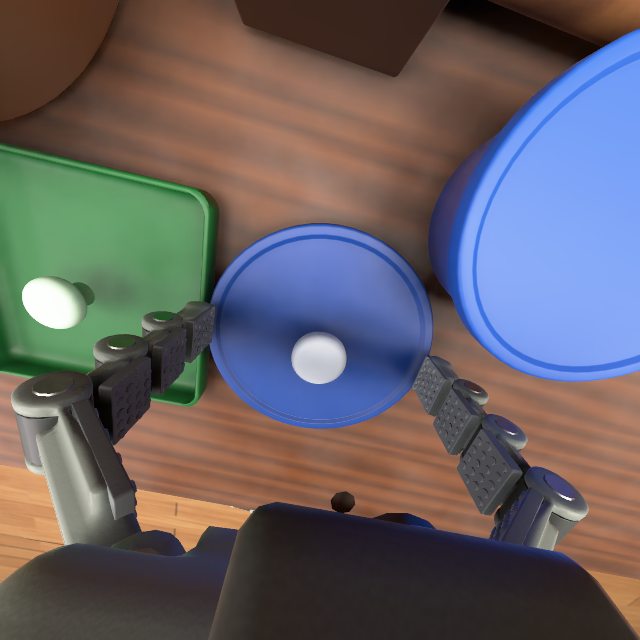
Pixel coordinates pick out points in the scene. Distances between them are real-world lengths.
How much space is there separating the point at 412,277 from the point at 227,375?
0.394 feet

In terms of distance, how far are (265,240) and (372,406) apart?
4.68 inches

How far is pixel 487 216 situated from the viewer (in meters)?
0.089

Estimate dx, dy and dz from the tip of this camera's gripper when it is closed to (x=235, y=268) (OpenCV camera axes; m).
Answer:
(-0.043, -0.042, -0.011)

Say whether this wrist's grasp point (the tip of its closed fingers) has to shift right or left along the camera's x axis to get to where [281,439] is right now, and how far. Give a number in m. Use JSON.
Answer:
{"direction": "left", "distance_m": 0.029}

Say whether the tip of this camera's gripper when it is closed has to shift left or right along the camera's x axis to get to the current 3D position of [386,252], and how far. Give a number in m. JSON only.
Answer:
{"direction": "right", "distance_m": 0.033}

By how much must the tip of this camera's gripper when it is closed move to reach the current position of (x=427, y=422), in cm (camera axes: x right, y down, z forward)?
(7.9, 6.0, 4.7)

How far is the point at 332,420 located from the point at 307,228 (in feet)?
0.394

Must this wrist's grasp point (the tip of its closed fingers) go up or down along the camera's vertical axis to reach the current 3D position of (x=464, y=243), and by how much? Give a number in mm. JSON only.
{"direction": "up", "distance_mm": 41}

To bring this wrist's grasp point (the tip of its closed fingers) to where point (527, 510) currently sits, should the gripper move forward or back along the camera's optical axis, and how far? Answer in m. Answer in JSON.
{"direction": "back", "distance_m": 0.078}

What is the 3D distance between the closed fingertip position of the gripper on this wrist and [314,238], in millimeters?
58

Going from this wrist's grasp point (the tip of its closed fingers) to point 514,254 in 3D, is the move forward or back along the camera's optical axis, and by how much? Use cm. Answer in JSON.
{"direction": "back", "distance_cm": 5.5}

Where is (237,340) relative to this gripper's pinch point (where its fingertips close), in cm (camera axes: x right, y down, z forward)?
(-4.7, -0.4, 0.7)

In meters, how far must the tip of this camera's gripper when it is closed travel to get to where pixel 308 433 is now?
0.089

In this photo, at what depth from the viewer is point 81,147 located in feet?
0.440

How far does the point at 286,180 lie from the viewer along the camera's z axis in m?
0.138

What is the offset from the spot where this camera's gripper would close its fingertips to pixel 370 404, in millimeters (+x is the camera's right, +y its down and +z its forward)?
(32, 38, 22)

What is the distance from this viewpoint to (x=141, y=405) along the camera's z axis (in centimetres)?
9.0

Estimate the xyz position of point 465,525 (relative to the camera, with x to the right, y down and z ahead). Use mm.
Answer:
(130, 184, 240)

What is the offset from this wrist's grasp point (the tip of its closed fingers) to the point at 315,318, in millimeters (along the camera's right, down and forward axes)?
(-2, -16, 0)
